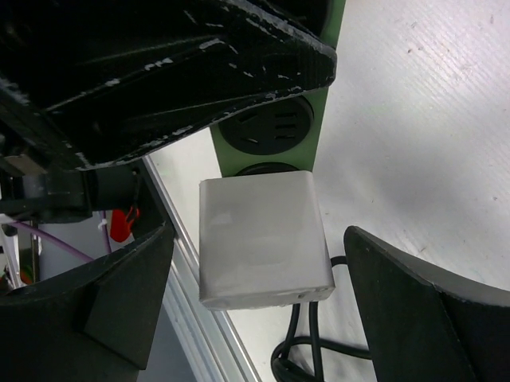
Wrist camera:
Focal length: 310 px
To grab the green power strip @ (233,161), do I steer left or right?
left

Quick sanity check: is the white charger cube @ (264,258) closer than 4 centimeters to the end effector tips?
Yep.

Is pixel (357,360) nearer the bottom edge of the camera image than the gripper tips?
Yep.

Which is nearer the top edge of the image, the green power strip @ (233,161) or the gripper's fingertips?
The green power strip @ (233,161).

